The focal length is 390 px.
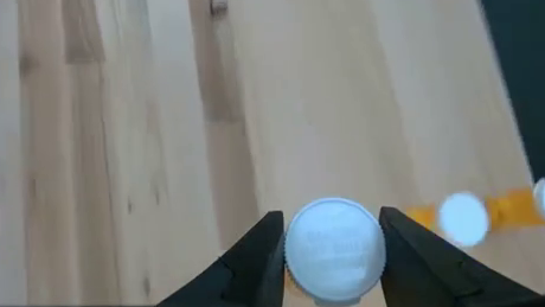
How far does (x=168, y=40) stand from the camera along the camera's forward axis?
1.376ft

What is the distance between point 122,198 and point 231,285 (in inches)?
13.32

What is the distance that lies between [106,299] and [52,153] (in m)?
0.148

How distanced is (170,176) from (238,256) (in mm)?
323

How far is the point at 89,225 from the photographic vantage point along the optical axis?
364 mm

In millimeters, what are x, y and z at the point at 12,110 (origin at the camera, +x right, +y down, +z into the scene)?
(-253, -41, 382)

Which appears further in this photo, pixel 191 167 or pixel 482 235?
pixel 191 167

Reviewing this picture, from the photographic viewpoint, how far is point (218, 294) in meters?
0.061

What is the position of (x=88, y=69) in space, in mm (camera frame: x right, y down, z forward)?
(-189, -86, 401)

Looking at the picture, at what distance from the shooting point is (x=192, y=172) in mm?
387

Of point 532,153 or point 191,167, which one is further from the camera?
point 532,153

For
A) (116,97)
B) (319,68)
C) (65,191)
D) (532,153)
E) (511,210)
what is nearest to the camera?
(511,210)

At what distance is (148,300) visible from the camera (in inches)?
13.90

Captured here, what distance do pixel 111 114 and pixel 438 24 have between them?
312 millimetres

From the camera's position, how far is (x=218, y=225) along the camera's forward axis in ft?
1.238

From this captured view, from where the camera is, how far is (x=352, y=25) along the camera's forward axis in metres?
0.280

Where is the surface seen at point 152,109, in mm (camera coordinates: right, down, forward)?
(-123, -45, 399)

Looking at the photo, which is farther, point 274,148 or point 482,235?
point 274,148

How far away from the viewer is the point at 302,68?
267 millimetres

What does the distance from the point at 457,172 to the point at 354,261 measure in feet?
0.657

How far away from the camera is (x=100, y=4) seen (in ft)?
1.380

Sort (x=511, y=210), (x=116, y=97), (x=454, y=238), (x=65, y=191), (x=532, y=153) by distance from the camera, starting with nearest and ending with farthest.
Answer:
(x=454, y=238), (x=511, y=210), (x=65, y=191), (x=116, y=97), (x=532, y=153)

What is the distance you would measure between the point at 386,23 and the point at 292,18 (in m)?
0.072
